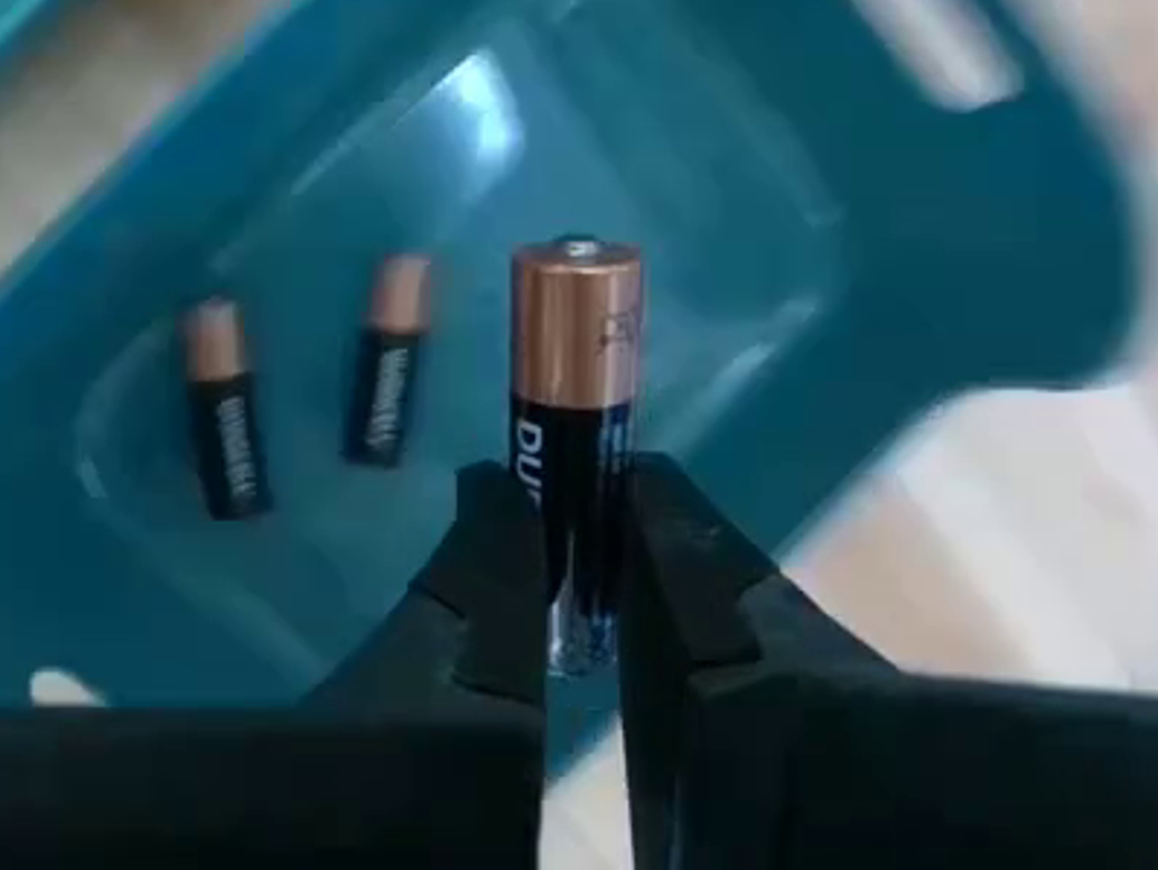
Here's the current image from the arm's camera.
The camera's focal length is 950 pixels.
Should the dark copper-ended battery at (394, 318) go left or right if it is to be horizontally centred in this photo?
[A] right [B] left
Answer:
[A] right
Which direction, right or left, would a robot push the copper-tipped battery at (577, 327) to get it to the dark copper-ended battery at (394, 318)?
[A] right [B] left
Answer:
[B] left
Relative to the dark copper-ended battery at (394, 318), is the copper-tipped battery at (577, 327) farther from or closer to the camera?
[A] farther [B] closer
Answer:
[B] closer
